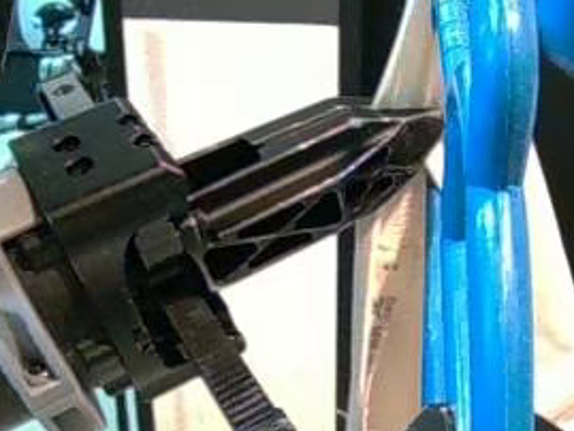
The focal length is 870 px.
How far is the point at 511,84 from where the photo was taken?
0.243 feet

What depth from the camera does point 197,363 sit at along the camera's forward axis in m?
0.18

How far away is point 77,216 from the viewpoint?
0.18 m

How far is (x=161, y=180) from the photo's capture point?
0.586ft

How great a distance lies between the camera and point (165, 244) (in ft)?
0.59

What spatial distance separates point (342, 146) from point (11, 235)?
0.07 meters

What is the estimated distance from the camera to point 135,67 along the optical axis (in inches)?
44.66

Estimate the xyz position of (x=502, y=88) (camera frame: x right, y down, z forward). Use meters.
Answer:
(0.019, -0.011, 0.074)

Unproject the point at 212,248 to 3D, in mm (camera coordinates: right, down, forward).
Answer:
(-16, 7, 189)

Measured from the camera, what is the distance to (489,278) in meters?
0.07

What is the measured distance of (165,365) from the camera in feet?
0.62

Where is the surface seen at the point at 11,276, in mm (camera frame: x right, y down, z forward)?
(-51, 12, 167)

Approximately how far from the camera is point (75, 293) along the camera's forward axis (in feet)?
0.60

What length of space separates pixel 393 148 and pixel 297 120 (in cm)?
2.5
